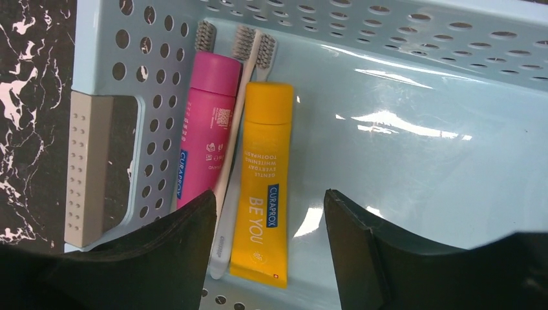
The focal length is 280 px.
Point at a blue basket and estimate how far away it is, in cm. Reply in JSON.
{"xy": [417, 73], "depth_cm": 16.7}
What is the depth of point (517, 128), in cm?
16.3
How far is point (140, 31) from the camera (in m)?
0.14
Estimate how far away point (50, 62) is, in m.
0.22
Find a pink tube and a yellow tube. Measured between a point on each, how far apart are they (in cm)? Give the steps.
Pink tube: at (216, 72), depth ≈ 16.4 cm
Yellow tube: at (259, 248), depth ≈ 20.0 cm
Difference across the image ≈ 11.7 cm
Depth difference = 20.0 - 16.4 = 3.6 cm
Straight-line distance = sqrt(difference across the image^2 + depth difference^2) = sqrt(11.7^2 + 3.6^2) = 12.2 cm
